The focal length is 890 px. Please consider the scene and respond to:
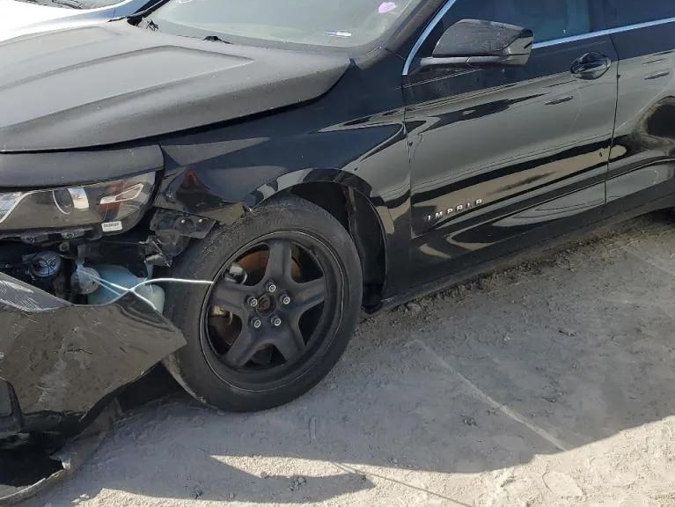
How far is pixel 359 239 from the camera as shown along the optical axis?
328 centimetres

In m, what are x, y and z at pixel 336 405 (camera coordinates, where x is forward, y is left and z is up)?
(3.22, 0.01, -0.54)

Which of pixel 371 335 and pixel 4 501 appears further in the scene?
pixel 371 335

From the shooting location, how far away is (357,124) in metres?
3.06

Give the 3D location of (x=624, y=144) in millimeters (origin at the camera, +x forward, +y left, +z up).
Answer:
(4069, -1286, 492)

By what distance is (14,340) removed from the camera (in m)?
2.40

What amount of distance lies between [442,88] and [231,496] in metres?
1.62

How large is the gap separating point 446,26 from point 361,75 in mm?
457

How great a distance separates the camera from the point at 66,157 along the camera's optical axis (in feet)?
8.38

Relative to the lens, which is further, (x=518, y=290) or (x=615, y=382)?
(x=518, y=290)

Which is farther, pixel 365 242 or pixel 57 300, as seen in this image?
pixel 365 242

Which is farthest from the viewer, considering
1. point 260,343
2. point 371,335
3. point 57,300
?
point 371,335

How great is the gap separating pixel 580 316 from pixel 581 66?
3.62 ft

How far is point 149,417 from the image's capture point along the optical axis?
3083mm

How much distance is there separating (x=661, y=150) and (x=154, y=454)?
9.14ft

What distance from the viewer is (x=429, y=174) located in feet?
10.8

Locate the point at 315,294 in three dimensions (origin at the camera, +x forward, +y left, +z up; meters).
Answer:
(3.11, 0.08, -0.14)

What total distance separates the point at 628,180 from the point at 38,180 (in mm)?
2776

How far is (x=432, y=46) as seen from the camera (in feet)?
10.8

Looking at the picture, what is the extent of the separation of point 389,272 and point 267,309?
0.53 meters

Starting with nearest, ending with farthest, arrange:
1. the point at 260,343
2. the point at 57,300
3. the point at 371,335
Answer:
the point at 57,300, the point at 260,343, the point at 371,335

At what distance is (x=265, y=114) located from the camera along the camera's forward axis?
2.90 m

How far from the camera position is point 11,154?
100 inches
